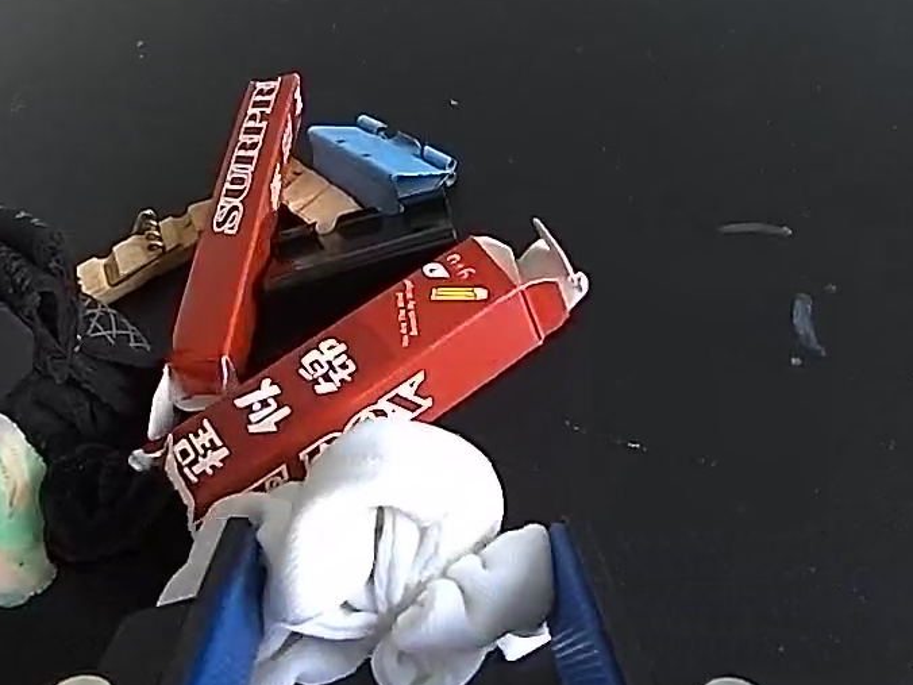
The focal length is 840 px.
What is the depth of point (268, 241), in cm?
17.7
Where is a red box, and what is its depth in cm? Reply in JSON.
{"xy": [463, 318], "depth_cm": 15.3}
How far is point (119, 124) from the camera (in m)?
0.244
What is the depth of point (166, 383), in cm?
15.9
